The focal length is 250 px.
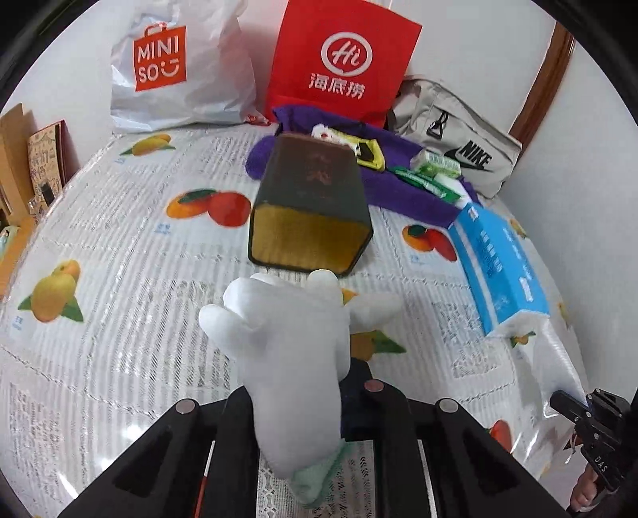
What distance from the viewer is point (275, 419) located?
6.3 centimetres

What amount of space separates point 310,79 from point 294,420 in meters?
0.449

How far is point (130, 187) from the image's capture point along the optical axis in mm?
201

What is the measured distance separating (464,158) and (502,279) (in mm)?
337

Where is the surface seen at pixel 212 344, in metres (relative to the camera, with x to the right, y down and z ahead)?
(-0.065, 0.043, 0.142)

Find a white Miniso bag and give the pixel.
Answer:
(176, 68)

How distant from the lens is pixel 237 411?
66 millimetres

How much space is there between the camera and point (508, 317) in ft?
0.582

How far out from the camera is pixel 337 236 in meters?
0.161

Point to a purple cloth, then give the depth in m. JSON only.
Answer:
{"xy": [399, 187], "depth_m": 0.257}

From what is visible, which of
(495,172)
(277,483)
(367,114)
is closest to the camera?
(277,483)

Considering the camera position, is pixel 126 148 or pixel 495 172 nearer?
pixel 126 148

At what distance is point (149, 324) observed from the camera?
5.35 inches

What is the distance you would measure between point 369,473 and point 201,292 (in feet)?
0.548

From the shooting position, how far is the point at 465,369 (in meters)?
0.176

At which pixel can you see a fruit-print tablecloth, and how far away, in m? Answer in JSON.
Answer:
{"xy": [120, 247], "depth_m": 0.160}

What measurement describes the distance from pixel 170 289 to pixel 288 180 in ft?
0.374

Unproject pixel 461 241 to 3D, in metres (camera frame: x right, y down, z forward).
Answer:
(0.183, -0.045, 0.266)

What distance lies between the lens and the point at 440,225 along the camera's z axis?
0.291 m

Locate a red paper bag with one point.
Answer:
(343, 60)

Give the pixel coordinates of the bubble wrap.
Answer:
[554,359]

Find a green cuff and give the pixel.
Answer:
[315, 481]
